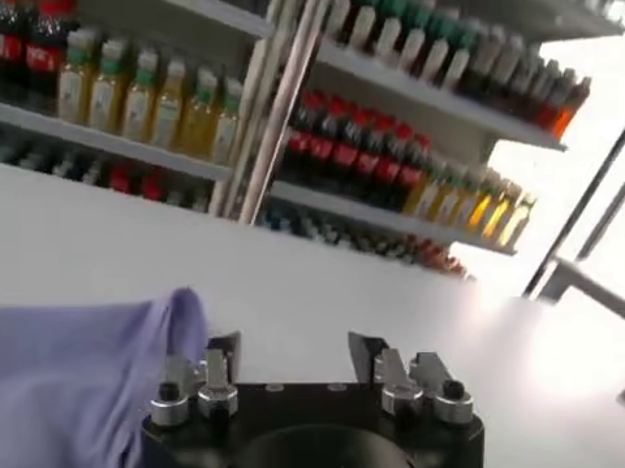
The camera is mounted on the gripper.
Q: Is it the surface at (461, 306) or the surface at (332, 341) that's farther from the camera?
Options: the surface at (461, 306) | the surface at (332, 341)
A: the surface at (461, 306)
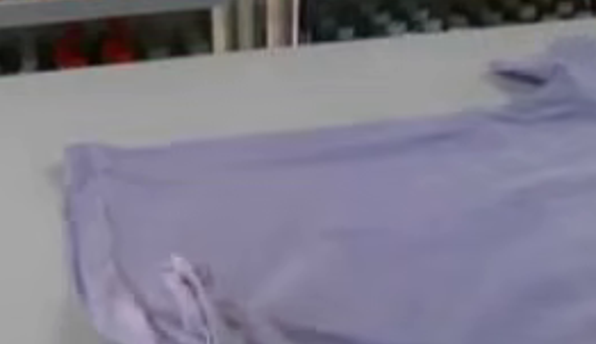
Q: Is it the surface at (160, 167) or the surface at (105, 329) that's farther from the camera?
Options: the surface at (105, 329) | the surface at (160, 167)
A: the surface at (160, 167)
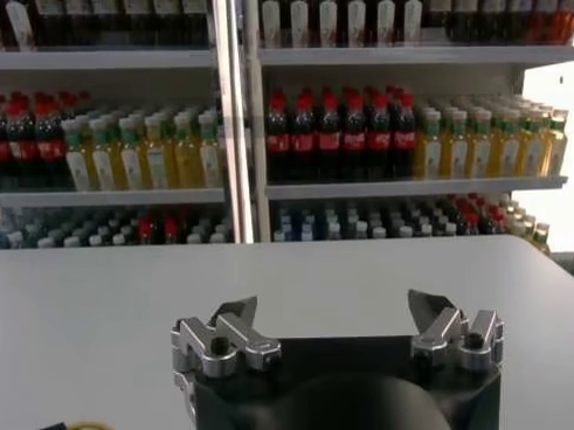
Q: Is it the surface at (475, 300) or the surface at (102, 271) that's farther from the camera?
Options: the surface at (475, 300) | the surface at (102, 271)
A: the surface at (102, 271)
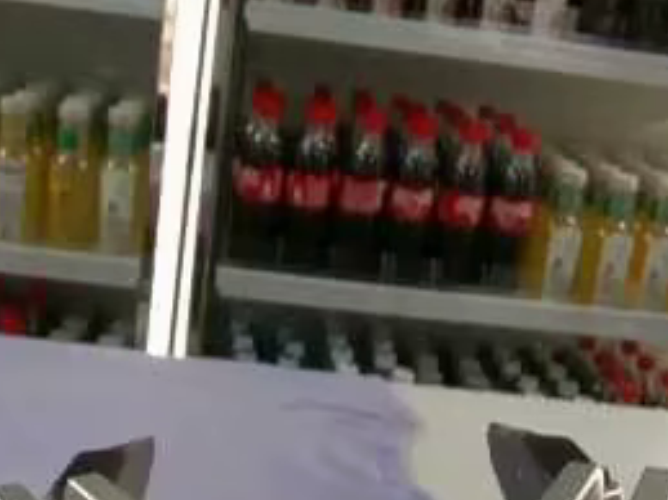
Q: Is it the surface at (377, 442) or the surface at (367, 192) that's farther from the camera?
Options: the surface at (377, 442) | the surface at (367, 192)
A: the surface at (367, 192)
